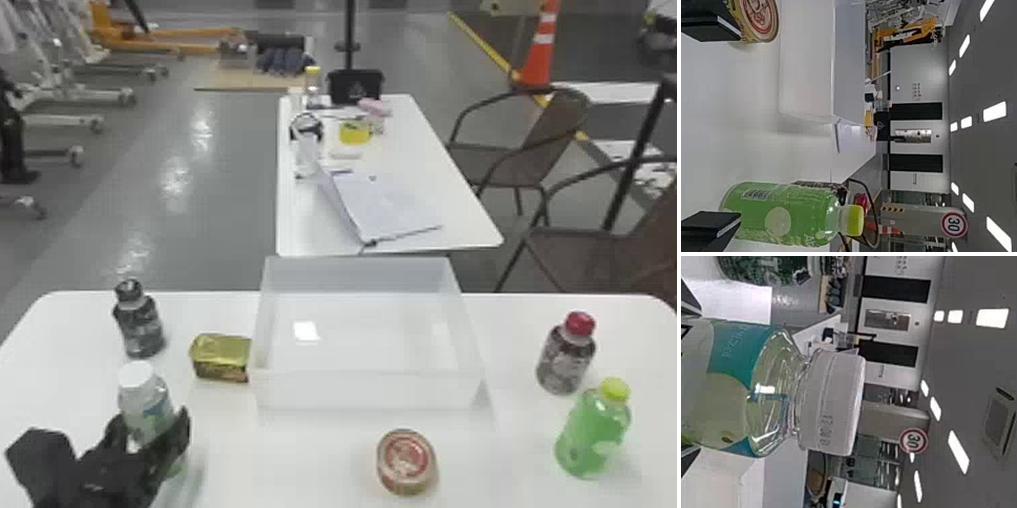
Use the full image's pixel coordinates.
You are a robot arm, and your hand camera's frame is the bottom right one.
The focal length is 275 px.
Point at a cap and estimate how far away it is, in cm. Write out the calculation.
Position in the image: (832, 402)
Opposite edges: (823, 451), (836, 351)
Size in the image = sqrt((836 - 823)**2 + (451 - 351)**2) = 101 px
True size ~ 3.9 cm
Depth = focal length * true size / size in the image = 275 * 3.9 / 101 = 10.6 cm
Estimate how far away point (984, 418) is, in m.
4.112
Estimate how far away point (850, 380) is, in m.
0.101
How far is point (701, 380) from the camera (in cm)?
9.4
